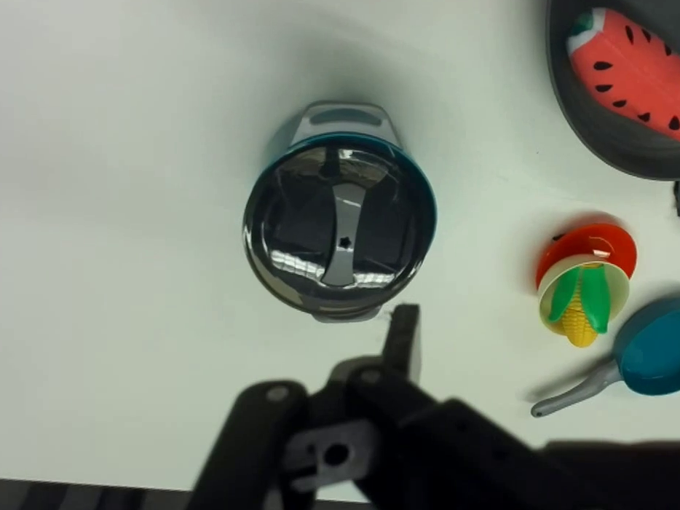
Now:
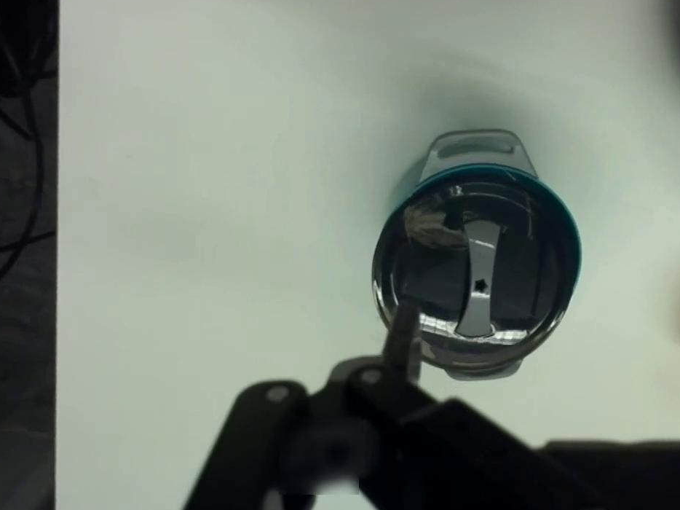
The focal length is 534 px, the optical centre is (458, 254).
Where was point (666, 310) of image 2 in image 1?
[512, 264]
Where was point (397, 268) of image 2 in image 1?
[269, 217]
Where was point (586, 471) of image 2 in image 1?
on the gripper
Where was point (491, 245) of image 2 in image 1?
[357, 205]
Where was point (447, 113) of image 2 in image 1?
[322, 71]
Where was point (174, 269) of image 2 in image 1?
[20, 204]
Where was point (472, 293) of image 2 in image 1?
[337, 248]
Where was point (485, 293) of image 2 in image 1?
[349, 248]
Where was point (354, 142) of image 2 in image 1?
[226, 89]
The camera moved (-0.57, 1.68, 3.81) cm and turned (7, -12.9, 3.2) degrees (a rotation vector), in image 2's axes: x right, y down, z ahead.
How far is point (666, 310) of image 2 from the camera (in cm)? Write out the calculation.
In image 1: (512, 264)
Lens distortion: small
With the camera's turn undone = (512, 264) rotated by (-7, 12.9, -3.2) degrees = (642, 325)
Parallax in x = 642 - 666 = -24 px
Pixels from centre = 642 - 458 = 184 px
Depth = (focal length * move right - pixels from centre * move ahead) / parallax = (534 * (-0.57) - 184 * 3.81) / (-24) = (-304.38 - 701.04) / (-24) = -1005.42 / (-24) = 41.9 cm
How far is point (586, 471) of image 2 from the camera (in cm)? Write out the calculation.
In image 1: it moves with the camera, so can't triangulate
Depth by eye ≈ 8.9 cm
